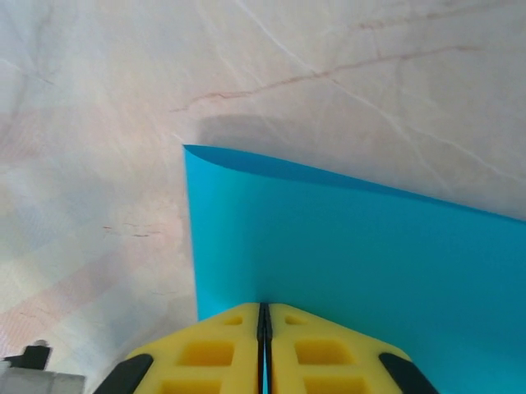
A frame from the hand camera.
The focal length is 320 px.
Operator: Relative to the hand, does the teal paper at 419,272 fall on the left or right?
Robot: Right
